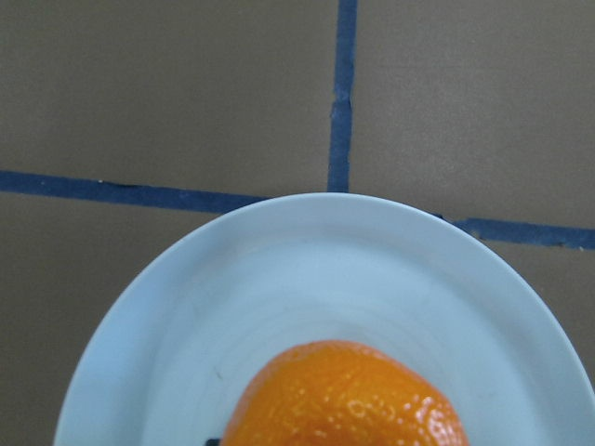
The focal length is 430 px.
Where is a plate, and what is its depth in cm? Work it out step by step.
Position in the image: (325, 259)
Endpoints: (103, 319), (555, 319)
Span in pixels = 555 − 103 = 452 px
Actual span ≈ 18.0 cm
Distance from the camera = focal length × actual span ÷ span in pixels = 430 × 18.0 ÷ 452 = 17.1 cm
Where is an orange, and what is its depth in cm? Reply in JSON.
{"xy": [344, 400], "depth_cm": 14.8}
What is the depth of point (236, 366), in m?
0.18
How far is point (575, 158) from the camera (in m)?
0.20
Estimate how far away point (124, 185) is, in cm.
20.0
